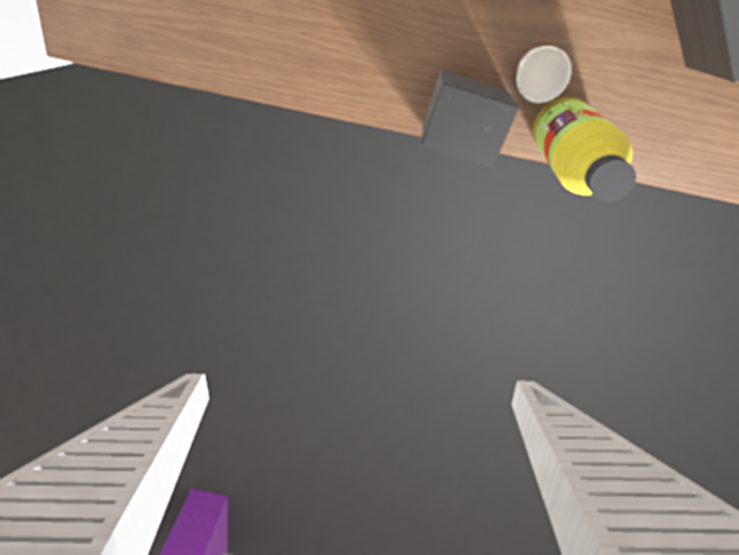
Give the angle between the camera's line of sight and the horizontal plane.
Around 57°.
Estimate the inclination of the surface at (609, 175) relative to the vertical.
Around 90°.
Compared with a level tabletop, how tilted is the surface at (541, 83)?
Around 0°.
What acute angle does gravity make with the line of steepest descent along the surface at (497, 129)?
Around 90°.
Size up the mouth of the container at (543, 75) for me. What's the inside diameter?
Around 4 centimetres.
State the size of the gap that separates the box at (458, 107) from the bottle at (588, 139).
Around 4 centimetres.
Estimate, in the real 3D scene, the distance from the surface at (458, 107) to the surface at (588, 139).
Around 10 centimetres.
